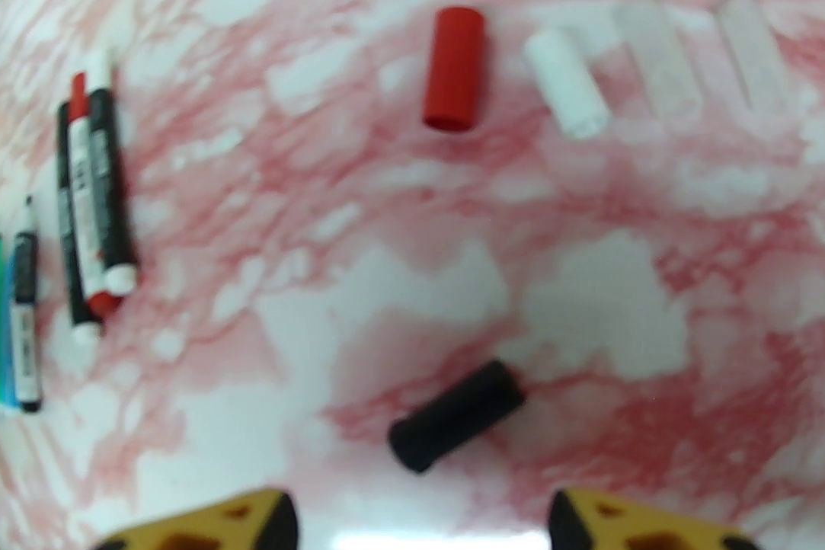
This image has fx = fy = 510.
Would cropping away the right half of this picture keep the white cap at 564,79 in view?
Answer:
No
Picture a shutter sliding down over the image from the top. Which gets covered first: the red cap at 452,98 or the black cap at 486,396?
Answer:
The red cap
